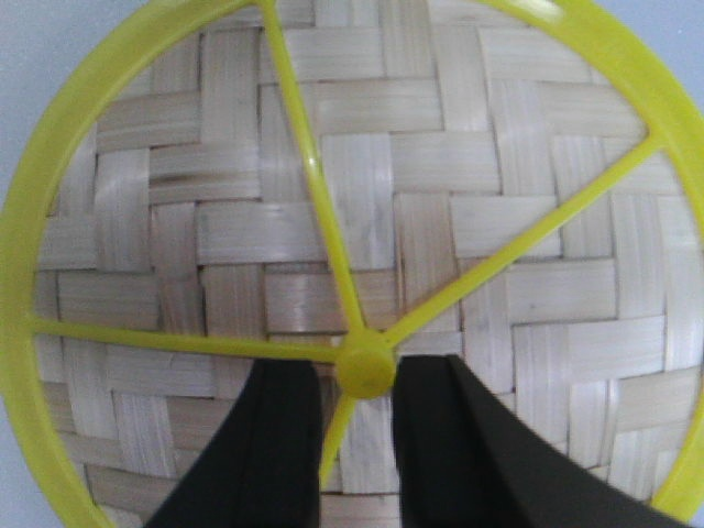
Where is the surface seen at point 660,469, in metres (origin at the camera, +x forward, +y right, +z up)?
(0.156, 0.089, -0.062)

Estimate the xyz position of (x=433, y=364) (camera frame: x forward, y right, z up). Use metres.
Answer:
(0.109, 0.017, -0.023)

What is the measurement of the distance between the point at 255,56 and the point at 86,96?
0.163ft

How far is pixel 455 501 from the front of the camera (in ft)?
0.253

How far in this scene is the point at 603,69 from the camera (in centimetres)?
14.8

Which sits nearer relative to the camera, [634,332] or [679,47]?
[634,332]

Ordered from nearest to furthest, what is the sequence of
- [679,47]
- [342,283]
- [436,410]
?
[436,410], [342,283], [679,47]

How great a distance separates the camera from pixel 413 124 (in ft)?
0.460

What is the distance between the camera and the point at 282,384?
10.0cm

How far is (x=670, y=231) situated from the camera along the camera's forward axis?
149 millimetres

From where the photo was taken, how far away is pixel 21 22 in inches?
6.74

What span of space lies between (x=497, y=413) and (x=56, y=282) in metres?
0.126

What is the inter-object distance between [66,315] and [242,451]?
0.096 meters

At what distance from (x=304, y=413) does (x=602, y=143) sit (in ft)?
0.355

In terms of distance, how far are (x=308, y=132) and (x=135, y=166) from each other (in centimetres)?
4.9

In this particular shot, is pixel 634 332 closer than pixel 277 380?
No

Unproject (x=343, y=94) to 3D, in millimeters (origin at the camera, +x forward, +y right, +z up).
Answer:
(142, -1, 41)

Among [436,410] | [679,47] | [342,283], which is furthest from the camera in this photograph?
[679,47]

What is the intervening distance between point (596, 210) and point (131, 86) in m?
0.130

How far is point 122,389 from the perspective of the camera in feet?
0.497

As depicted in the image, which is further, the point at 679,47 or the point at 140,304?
the point at 679,47

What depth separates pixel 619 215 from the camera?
0.146 meters

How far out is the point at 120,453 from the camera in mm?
156
